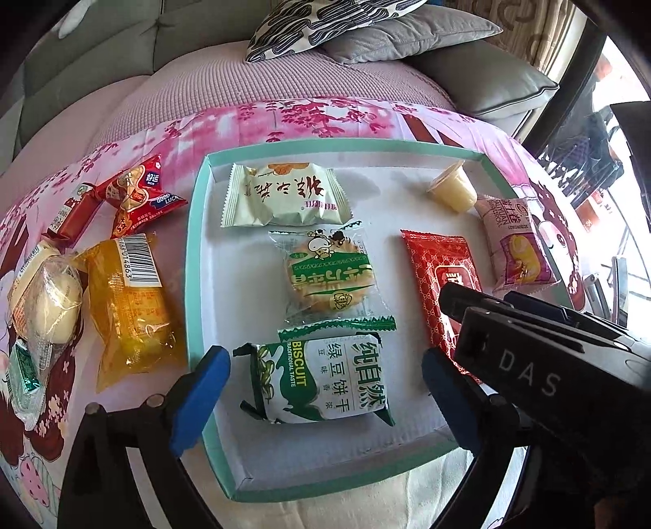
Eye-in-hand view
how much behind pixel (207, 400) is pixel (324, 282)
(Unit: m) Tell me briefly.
The gap is 0.052m.

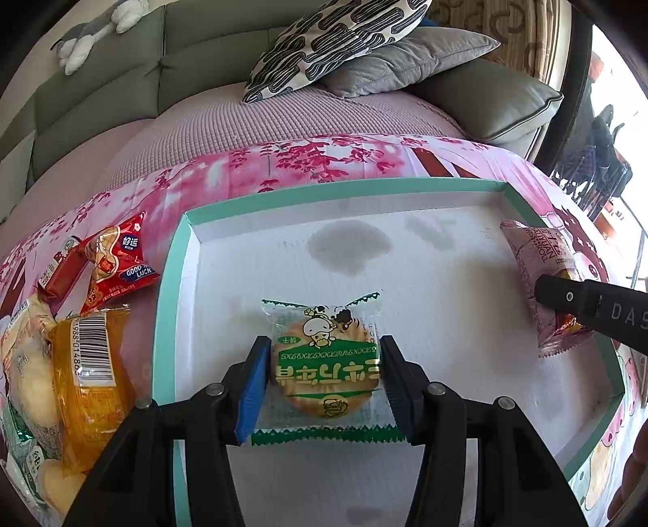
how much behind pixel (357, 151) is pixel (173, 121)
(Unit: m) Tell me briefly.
The gap is 0.110m.

